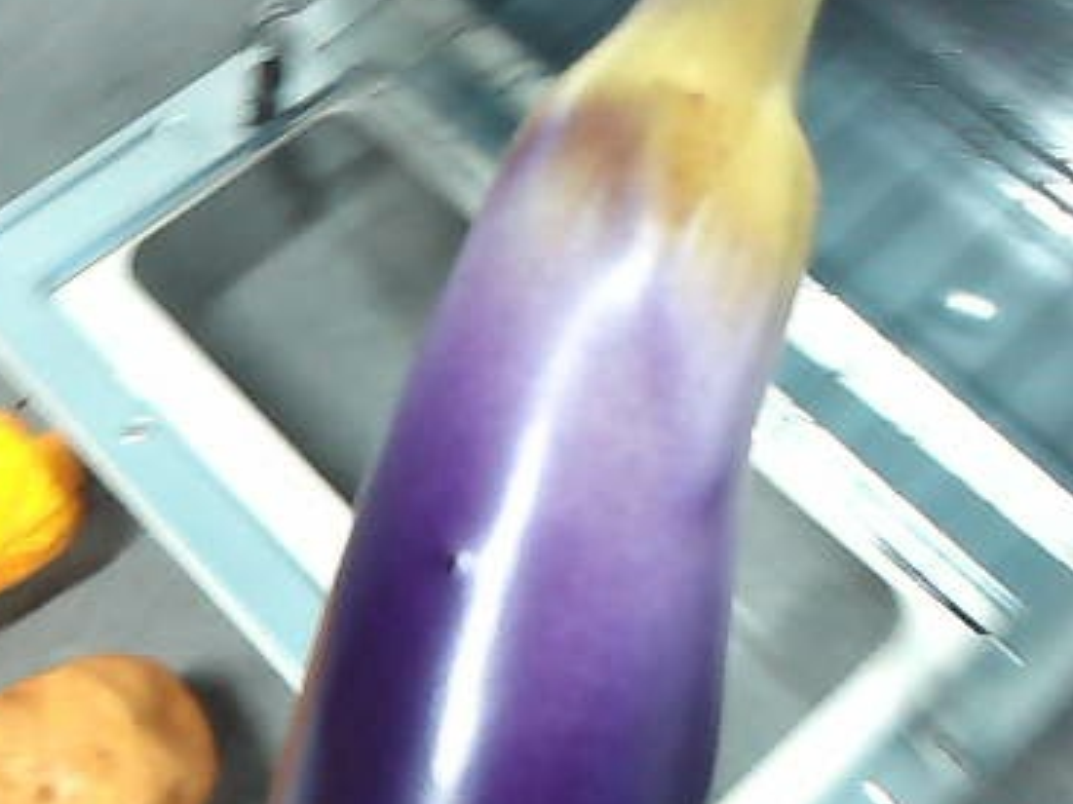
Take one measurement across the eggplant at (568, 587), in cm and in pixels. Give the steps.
True size ≈ 2.8 cm
Edges: (347, 555), (729, 611)
Apparent size = sqrt((729 - 347)^2 + (611 - 555)^2) = 386 px
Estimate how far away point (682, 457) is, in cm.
9.0
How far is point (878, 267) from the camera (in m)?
0.37
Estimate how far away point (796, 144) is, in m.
0.10
